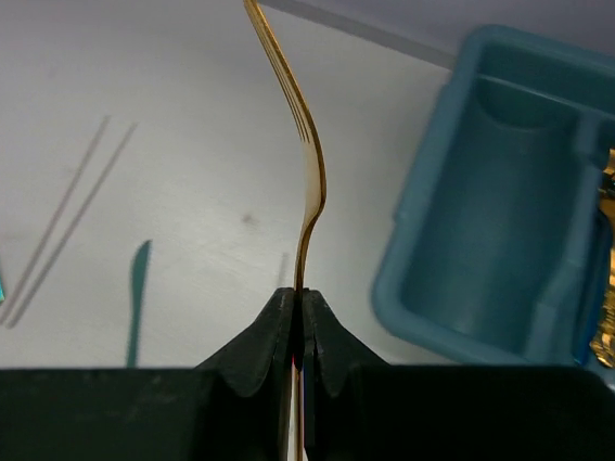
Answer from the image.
teal tray in frame: Yes.
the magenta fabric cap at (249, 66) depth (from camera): No magenta fabric cap in view.
the surface at (251, 274) observed depth: 39.4 cm.
the surface at (359, 279) depth from viewpoint: 39.5 cm.
